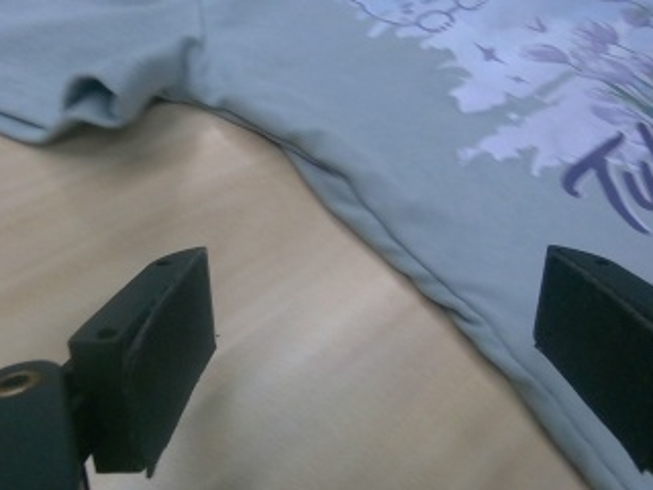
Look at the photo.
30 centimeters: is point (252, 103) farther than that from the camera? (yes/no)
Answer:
no
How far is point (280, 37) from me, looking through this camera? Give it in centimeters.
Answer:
20.4
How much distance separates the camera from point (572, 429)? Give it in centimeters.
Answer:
11.5
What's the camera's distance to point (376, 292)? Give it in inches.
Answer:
5.4
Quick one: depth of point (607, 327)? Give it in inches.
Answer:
3.0
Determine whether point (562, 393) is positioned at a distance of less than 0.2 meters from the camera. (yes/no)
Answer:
yes
